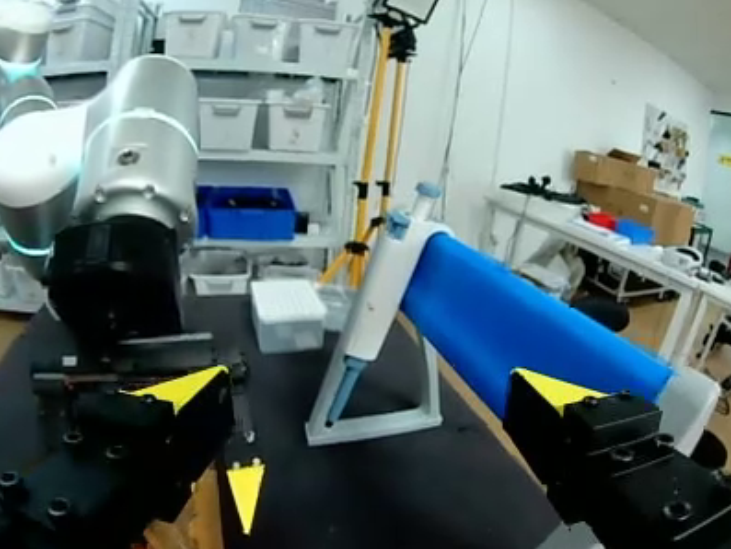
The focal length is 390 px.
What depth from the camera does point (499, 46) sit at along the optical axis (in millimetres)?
2370

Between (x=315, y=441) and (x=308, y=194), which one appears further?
(x=308, y=194)

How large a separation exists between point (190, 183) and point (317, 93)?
142.1cm

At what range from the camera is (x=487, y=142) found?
2.615 metres

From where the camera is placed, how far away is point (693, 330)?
1.155m

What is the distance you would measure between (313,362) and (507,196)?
2.160m

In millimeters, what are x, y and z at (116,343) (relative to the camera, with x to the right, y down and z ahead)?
(-136, 41, 181)

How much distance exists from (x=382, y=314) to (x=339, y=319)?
32.9cm

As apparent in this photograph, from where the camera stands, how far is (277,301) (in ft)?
1.977

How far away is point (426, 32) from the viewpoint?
2182 millimetres

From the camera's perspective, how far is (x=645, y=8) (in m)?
2.109

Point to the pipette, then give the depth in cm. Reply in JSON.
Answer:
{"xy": [376, 301], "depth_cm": 29.2}

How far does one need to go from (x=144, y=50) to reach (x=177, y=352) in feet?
6.820

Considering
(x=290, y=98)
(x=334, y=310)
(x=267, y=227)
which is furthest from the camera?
(x=267, y=227)

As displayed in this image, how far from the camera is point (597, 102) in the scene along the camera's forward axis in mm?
2801

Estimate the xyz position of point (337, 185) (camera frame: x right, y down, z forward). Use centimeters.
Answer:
(-16.6, -53.0, 226.6)

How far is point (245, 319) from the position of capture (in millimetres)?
660

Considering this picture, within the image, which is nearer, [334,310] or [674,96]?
[334,310]
